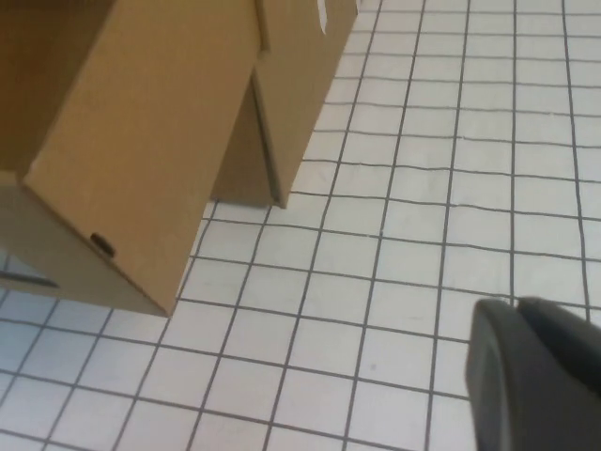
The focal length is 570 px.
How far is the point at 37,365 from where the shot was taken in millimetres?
419

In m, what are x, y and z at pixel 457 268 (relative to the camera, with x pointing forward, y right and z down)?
(0.422, 0.122, 0.027)

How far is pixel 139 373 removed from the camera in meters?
0.403

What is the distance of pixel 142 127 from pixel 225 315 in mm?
216

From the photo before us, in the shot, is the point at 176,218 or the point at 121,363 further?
the point at 121,363

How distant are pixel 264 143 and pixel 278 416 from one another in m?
0.195

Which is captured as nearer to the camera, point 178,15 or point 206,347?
point 178,15

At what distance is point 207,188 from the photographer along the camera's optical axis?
309 mm

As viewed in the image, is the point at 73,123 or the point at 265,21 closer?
the point at 73,123

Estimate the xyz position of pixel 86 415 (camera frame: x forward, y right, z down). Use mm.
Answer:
(388, -140, 125)

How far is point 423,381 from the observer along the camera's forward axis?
0.370m

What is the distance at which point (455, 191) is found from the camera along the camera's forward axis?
47.0 cm

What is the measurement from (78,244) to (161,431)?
204 millimetres

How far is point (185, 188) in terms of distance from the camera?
284 mm

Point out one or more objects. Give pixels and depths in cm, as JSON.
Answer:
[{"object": "box", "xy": [142, 151], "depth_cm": 23.8}]

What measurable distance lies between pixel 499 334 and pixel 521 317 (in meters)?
0.011

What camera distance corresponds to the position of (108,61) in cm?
20.6

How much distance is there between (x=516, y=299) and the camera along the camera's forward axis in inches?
15.71
